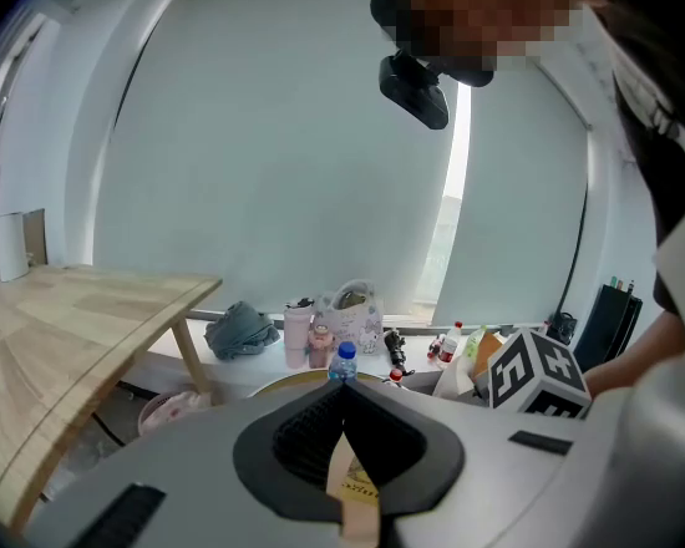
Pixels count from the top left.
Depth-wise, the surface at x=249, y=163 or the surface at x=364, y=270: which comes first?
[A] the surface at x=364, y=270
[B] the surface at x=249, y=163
B
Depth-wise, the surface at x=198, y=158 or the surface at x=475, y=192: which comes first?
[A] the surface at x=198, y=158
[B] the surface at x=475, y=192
A
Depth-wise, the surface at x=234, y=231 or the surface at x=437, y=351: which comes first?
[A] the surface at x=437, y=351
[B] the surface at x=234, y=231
B
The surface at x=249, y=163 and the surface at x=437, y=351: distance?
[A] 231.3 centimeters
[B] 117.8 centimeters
B
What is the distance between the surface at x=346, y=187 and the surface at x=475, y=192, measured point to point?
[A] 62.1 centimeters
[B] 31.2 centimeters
A
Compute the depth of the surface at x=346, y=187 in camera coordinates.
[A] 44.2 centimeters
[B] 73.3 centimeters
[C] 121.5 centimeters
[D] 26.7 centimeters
B
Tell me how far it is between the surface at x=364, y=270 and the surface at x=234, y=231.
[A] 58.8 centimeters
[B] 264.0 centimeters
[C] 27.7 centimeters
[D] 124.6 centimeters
A
